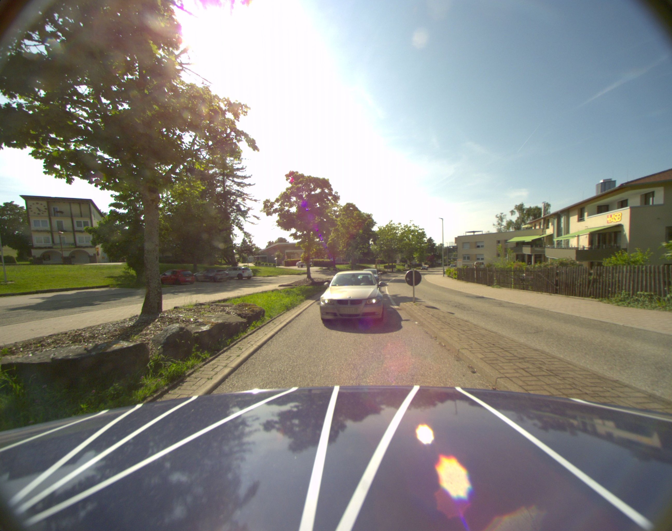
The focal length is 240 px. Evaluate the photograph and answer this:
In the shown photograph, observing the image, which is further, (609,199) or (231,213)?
(231,213)

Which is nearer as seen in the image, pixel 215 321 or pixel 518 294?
pixel 215 321

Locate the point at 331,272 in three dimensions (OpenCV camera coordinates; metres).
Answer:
(-0.97, 0.79, 42.16)

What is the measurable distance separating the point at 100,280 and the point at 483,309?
30075mm

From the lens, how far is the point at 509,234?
159 ft

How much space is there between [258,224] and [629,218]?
146 feet

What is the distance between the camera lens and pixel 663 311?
6.58 m

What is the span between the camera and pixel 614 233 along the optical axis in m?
21.5

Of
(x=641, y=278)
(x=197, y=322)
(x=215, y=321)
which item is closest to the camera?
(x=197, y=322)

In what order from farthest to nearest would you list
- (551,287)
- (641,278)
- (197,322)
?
(551,287), (641,278), (197,322)

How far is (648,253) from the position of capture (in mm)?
18932

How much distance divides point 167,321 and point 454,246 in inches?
2683

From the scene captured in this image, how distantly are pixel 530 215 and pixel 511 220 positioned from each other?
406cm

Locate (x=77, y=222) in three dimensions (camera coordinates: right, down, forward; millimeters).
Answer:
(-49801, -8661, 45305)

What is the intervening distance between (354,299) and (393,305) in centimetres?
357

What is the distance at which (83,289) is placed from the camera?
61.0 ft

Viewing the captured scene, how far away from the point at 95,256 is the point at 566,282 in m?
68.2

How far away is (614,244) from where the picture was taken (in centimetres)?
1976

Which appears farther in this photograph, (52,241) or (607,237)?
(52,241)

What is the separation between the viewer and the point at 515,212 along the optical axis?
2568 inches

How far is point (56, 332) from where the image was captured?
21.8 ft

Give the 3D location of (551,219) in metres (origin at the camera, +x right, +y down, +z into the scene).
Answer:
(34.86, -7.93, 38.46)

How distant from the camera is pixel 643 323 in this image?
19.6 feet
